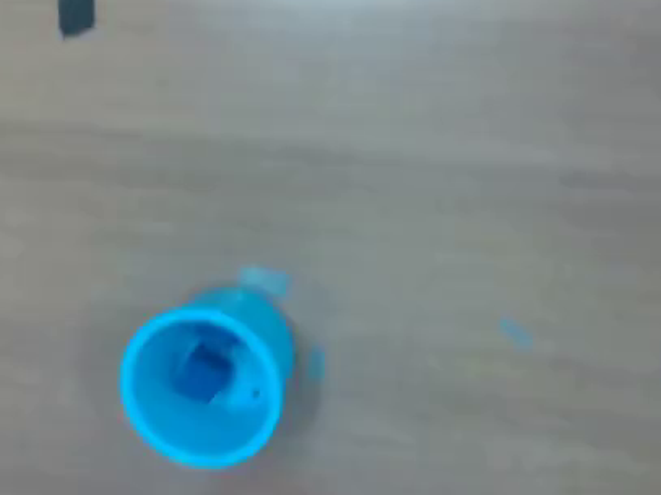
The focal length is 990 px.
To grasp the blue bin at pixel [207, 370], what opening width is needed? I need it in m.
0.098 m
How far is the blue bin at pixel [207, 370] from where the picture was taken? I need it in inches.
24.6 in
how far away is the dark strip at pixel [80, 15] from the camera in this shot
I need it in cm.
60.4 cm
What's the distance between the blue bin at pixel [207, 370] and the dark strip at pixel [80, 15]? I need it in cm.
23.1 cm
